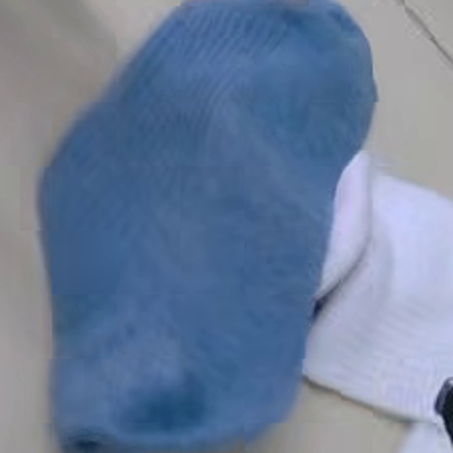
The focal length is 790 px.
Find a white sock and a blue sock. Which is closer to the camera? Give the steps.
White sock: pixel (429, 301), depth ≈ 21.0 cm
Blue sock: pixel (189, 187), depth ≈ 17.7 cm
Compare the depths: 17.7 < 21.0
Closer to the camera: blue sock
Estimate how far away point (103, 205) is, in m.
0.182
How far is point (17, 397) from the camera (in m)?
0.162
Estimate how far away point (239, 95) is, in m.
0.185
